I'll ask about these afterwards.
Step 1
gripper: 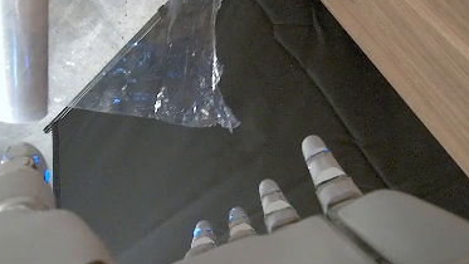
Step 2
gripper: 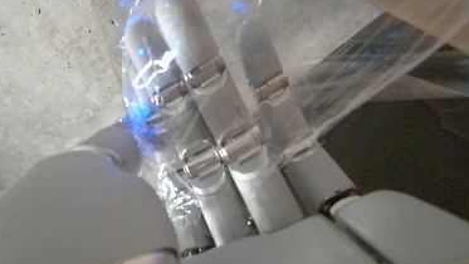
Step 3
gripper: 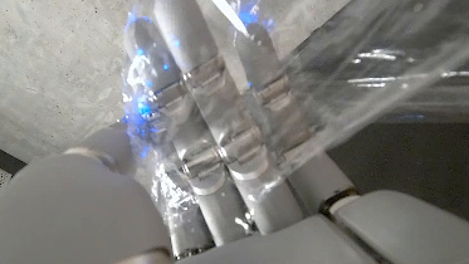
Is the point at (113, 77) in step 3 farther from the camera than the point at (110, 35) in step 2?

yes

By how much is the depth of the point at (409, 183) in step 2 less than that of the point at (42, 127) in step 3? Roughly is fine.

21 inches

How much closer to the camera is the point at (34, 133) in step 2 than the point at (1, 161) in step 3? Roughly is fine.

6 inches

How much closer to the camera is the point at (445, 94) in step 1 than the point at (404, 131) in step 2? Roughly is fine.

7 inches

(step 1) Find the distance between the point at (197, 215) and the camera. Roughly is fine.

22 inches

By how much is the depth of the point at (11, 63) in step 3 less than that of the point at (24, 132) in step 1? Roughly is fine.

9 inches

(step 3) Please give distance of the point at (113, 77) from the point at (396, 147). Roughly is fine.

32 inches

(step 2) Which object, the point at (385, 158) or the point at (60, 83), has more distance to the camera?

the point at (60, 83)

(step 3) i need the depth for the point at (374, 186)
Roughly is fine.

18 inches

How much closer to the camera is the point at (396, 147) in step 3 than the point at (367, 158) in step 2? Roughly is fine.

3 inches

